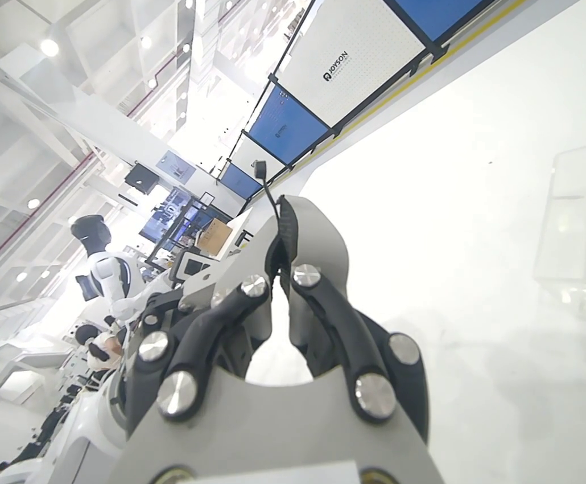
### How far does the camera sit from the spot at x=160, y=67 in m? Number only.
4.86

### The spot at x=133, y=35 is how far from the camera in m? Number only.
3.94

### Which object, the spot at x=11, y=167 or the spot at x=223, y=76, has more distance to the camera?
spot at x=223, y=76

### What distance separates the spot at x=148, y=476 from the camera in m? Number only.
0.05

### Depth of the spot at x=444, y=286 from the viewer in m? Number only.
0.23

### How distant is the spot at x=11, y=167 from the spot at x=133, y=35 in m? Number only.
2.90

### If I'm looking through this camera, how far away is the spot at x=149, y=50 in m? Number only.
4.32

